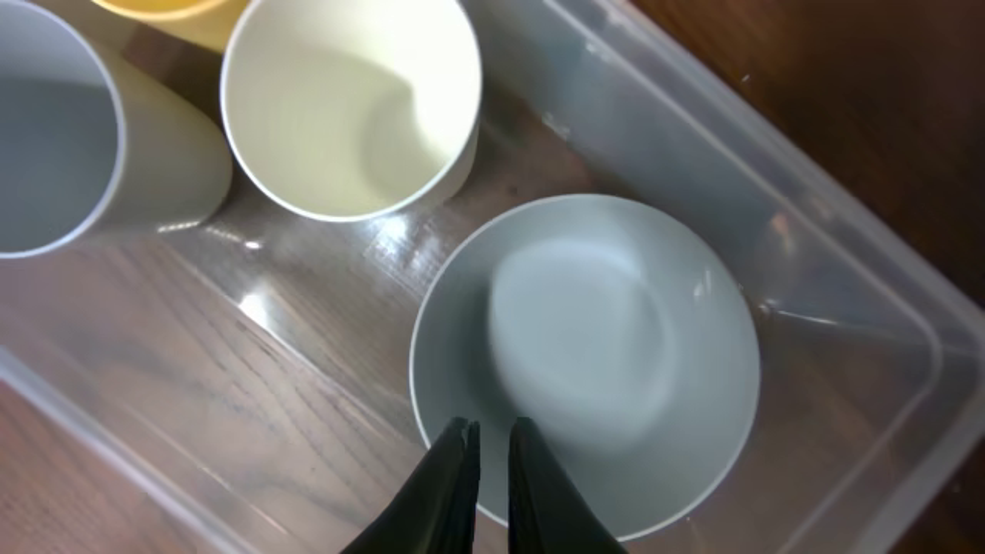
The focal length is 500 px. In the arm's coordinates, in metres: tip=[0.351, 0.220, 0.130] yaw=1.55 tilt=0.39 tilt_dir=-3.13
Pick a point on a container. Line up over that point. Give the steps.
Container: pixel (243, 413)
Going straight down, the gripper lands at: (492, 341)
Error right in the picture ≈ -0.121 m
Error up in the picture ≈ -0.040 m
Picture right, in the arm's axes = (cos(yaw), sin(yaw)) = (cos(1.55), sin(1.55)) = (0.021, 1.000)
Picture up, in the arm's axes = (-sin(yaw), cos(yaw)) = (-1.000, 0.021)
Move = error right * picture right + error up * picture up = -0.121 * (0.021, 1.000) + (-0.040) * (-1.000, 0.021) = (0.037, -0.122) m
Goal = tip + move = (0.351, 0.220) + (0.037, -0.122) = (0.388, 0.098) m
Distance to move = sqrt(0.037^2 + (-0.122)^2) = 0.127 m
Lined up to begin with (within 0.02 m)? 0.127 >= 0.02, so no
